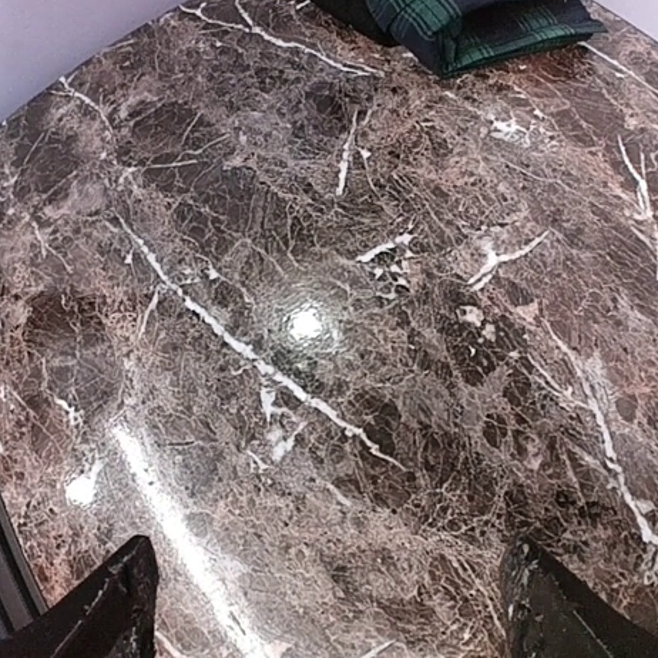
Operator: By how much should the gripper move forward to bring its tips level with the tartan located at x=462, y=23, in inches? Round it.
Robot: roughly 14 inches
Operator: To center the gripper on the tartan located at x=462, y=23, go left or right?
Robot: right
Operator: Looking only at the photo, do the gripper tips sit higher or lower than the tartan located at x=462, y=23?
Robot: lower
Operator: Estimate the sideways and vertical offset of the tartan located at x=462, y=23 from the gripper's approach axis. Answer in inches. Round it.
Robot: right 4 inches, up 6 inches
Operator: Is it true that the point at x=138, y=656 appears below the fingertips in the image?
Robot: yes
